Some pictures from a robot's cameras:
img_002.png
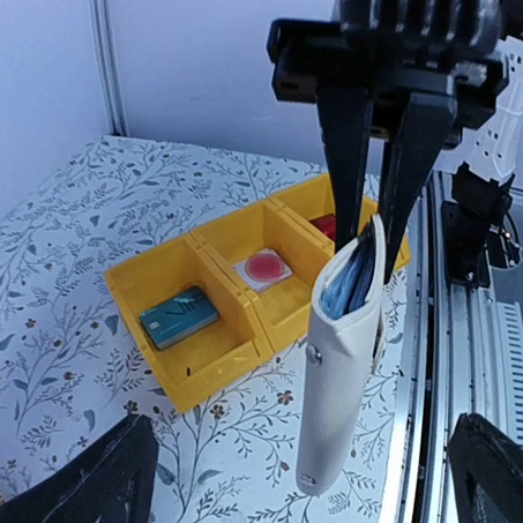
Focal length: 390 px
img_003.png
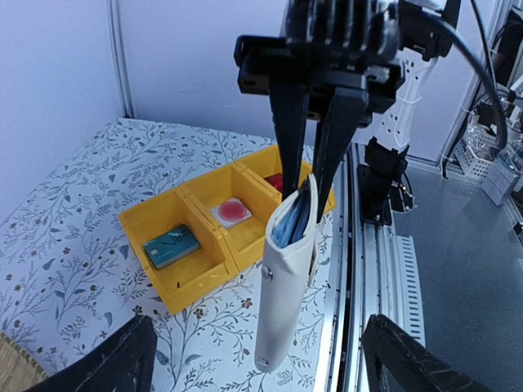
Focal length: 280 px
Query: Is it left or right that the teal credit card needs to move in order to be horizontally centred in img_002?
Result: right
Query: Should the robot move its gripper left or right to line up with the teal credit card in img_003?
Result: left
